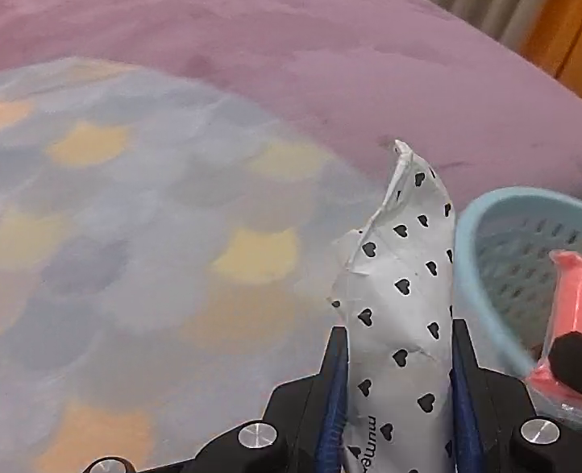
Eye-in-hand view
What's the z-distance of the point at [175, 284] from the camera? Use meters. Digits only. 0.262
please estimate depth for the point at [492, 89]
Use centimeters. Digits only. 103.0
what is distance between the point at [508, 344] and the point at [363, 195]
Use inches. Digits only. 5.5
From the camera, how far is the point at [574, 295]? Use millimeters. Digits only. 168
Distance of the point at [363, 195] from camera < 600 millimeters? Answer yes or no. Yes.
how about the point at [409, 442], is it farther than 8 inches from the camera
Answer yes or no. No.
